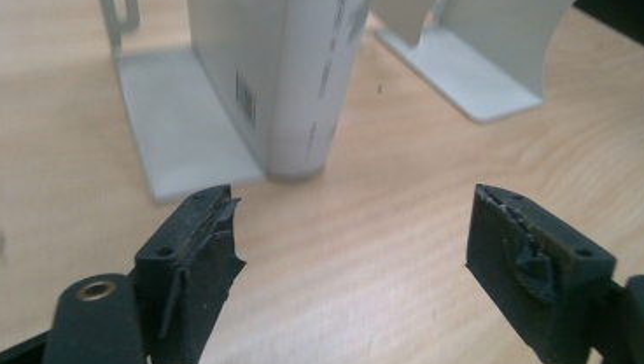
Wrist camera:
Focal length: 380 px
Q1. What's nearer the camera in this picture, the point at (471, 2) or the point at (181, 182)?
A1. point at (181, 182)

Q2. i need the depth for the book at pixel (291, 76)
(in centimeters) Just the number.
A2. 16.4

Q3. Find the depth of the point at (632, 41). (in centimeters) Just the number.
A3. 48.2

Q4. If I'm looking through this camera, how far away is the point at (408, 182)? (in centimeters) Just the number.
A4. 22.9

